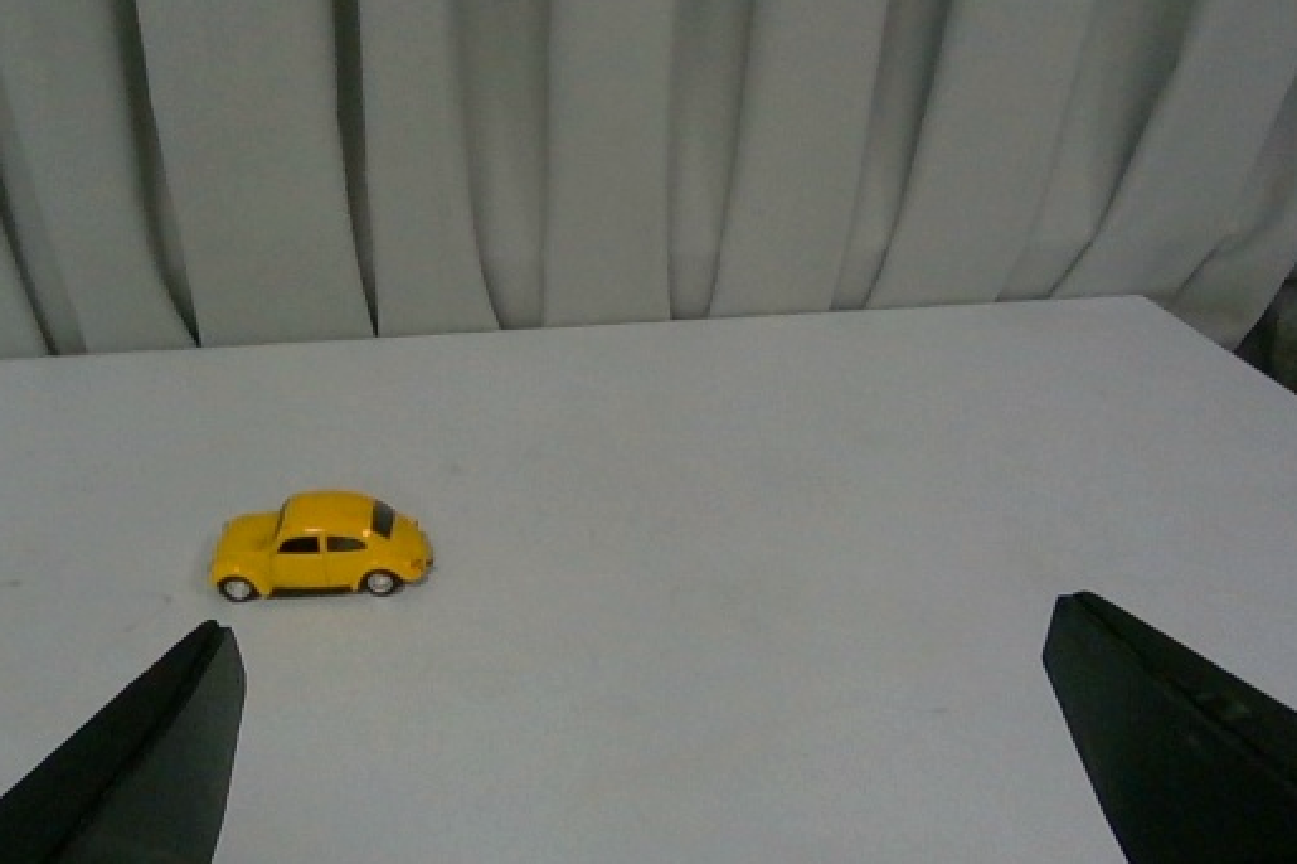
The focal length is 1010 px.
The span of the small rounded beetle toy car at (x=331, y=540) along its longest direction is 10 cm.
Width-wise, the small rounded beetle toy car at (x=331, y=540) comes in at 5 cm.
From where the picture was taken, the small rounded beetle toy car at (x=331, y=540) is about 47 cm away.
